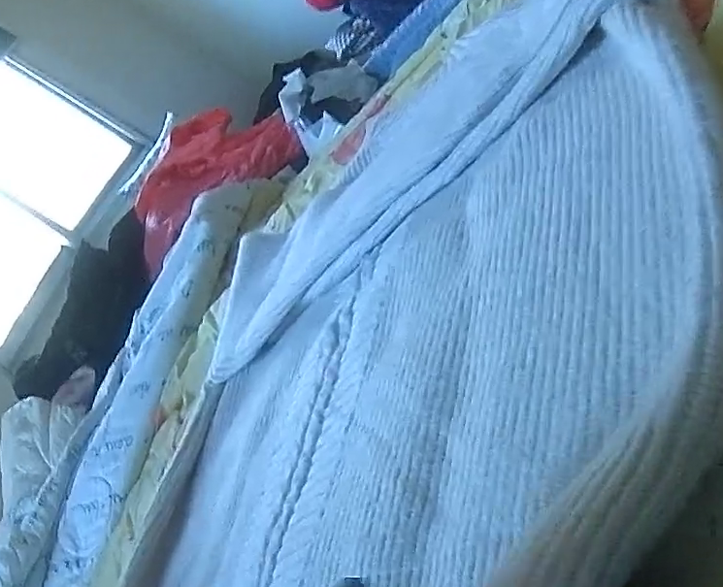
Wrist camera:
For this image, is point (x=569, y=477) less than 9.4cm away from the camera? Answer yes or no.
No.
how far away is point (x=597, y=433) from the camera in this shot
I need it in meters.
0.17m.
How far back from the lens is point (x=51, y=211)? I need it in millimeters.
2492mm.
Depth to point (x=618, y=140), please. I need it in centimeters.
25cm.
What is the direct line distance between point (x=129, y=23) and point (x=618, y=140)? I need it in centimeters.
313cm.
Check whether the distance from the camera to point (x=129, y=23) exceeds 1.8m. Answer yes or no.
Yes.
